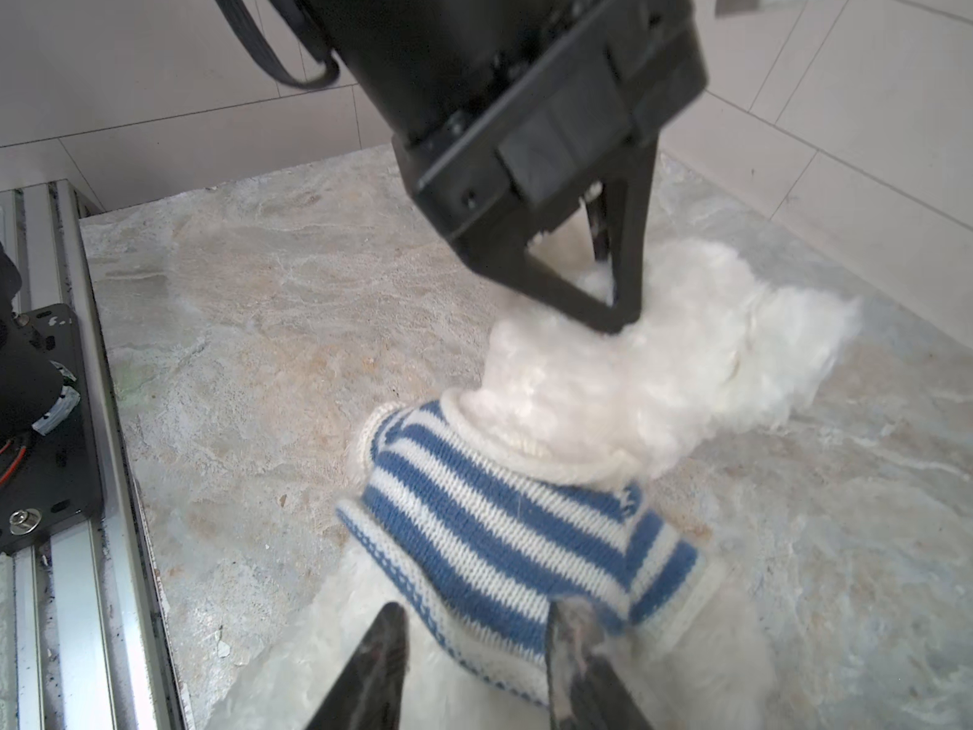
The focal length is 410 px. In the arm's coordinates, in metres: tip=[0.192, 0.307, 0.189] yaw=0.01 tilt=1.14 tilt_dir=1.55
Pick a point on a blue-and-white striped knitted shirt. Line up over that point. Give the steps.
Blue-and-white striped knitted shirt: pixel (505, 522)
Spot straight below the gripper: (454, 654)
Offset right in the image ~ 0.017 m
Offset up in the image ~ 0.036 m
Image right, in the arm's axes = (cos(yaw), sin(yaw)) = (cos(0.01), sin(0.01)) = (1.000, 0.010)
Image up, in the arm's axes = (-sin(yaw), cos(yaw)) = (-0.010, 1.000)
Move = offset right * image right + offset up * image up = 0.017 * (1.000, 0.010) + 0.036 * (-0.010, 1.000) = (0.017, 0.036) m
Target = tip + move = (0.192, 0.307) + (0.017, 0.036) = (0.209, 0.343) m
Distance to move = sqrt(0.017**2 + 0.036**2) = 0.040 m
Lined up already (within 0.02 m)? 0.040 >= 0.02, so no
